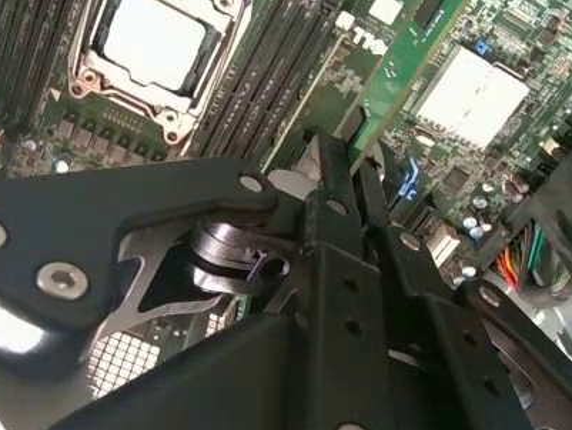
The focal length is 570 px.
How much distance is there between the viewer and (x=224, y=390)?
0.074 m

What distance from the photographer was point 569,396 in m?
0.101

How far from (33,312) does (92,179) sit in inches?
1.23

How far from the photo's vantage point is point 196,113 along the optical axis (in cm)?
31.0

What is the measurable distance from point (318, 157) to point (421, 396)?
77 millimetres

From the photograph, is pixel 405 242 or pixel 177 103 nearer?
pixel 405 242

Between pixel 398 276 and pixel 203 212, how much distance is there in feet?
0.138

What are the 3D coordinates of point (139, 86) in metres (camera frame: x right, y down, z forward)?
(-0.077, -0.068, 0.298)

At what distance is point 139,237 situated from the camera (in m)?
0.093

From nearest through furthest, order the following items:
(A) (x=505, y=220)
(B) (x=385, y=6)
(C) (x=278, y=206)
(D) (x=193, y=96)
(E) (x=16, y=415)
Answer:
(E) (x=16, y=415)
(C) (x=278, y=206)
(B) (x=385, y=6)
(D) (x=193, y=96)
(A) (x=505, y=220)

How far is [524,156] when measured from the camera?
0.316 meters

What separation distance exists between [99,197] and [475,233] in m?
0.282

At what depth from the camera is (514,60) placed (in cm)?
28.9

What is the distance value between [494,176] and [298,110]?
12.0cm

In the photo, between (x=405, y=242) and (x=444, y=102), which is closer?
(x=405, y=242)

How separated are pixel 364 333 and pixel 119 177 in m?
0.049

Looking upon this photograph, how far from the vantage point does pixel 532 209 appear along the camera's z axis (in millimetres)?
299

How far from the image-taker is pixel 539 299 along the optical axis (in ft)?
0.935

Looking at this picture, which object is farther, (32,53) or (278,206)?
(32,53)

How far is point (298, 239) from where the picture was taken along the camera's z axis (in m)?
0.119

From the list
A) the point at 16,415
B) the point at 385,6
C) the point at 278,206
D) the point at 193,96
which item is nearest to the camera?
the point at 16,415

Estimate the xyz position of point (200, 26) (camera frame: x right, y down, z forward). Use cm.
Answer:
(-4.2, -9.4, 28.0)

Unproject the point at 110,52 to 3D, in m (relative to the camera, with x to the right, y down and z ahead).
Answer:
(-0.090, -0.083, 0.288)
